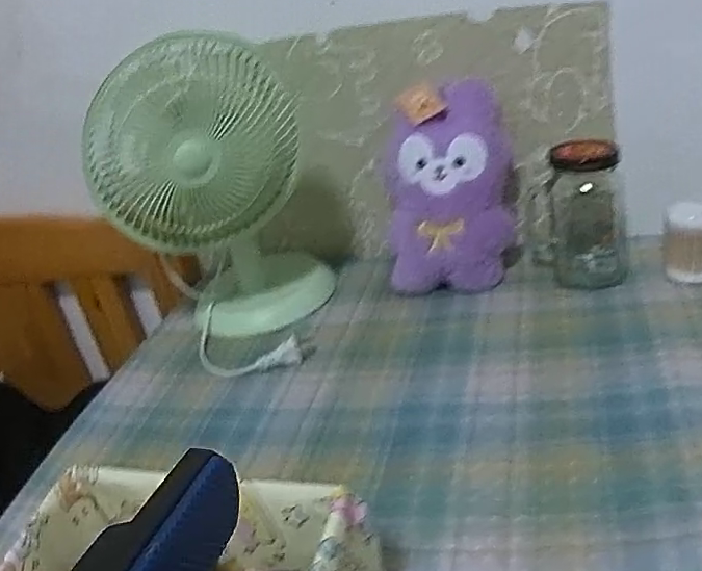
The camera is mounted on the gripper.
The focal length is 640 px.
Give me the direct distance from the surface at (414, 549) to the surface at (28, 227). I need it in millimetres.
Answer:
818 mm
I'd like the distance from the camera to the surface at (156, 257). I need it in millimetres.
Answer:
873 mm
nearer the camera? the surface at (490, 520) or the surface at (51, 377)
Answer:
The surface at (490, 520)
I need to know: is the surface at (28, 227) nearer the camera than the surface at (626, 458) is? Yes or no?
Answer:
No
